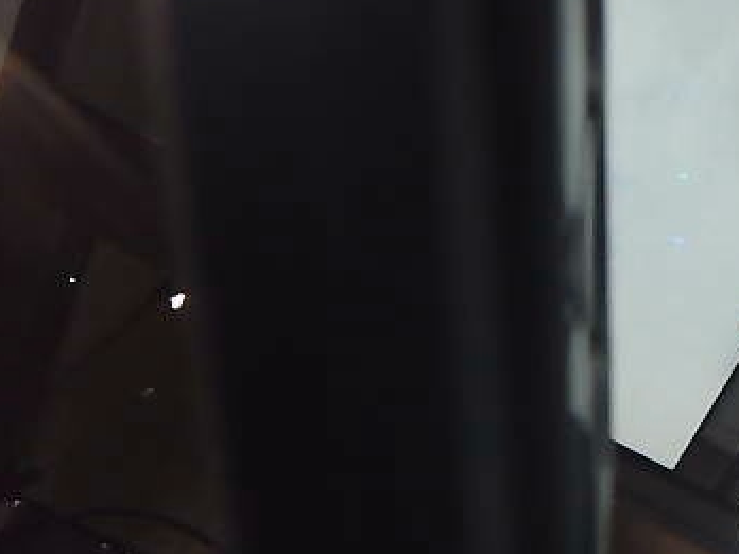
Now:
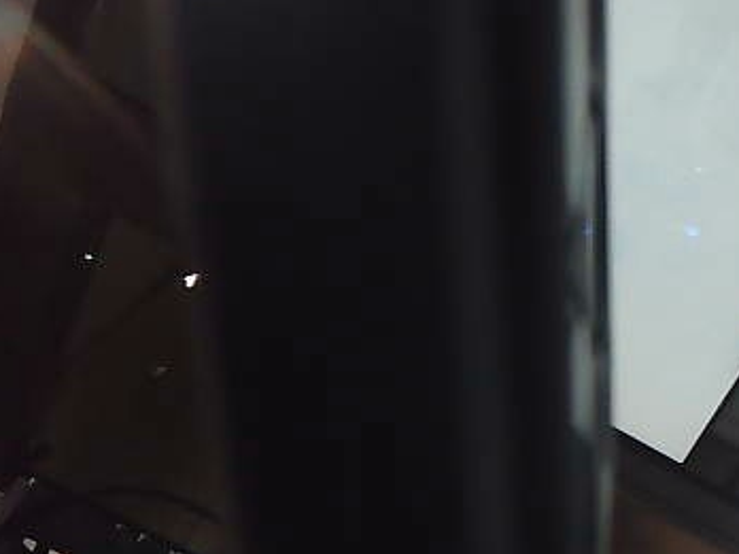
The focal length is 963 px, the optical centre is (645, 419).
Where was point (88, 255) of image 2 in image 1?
[73, 273]
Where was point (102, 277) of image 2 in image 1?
[88, 296]
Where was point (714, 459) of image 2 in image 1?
[705, 464]
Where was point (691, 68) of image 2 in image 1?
[670, 78]
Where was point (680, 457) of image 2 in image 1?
[671, 464]
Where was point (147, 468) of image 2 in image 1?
[138, 490]
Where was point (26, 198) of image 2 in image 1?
[10, 223]
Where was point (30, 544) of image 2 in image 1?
out of view
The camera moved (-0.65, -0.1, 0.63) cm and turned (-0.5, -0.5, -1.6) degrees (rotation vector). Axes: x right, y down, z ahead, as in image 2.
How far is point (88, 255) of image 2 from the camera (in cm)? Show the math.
Match in image 1: (73, 273)
Lens distortion: small
Corrected for the turn = (73, 273) rotated by (0.5, 0.5, 1.6) degrees = (88, 249)
Disparity in y = 249 - 255 = -6 px, too small to triangulate
Depth ~ 281.7 cm
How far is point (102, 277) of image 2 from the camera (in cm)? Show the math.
Match in image 1: (88, 296)
Lens distortion: small
Corrected for the turn = (88, 296) rotated by (0.5, 0.5, 1.6) degrees = (102, 273)
Disparity in y = 273 - 277 = -4 px, too small to triangulate
Depth ~ 283.4 cm
